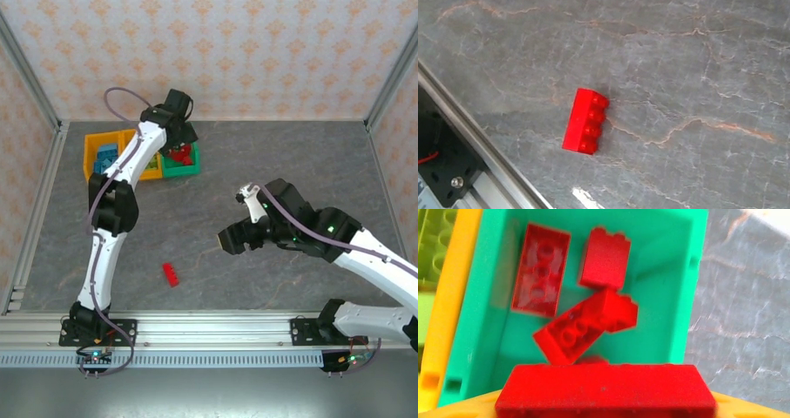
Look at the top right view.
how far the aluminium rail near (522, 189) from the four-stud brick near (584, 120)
118 mm
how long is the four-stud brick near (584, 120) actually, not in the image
63 mm
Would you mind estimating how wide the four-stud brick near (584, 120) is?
36 mm
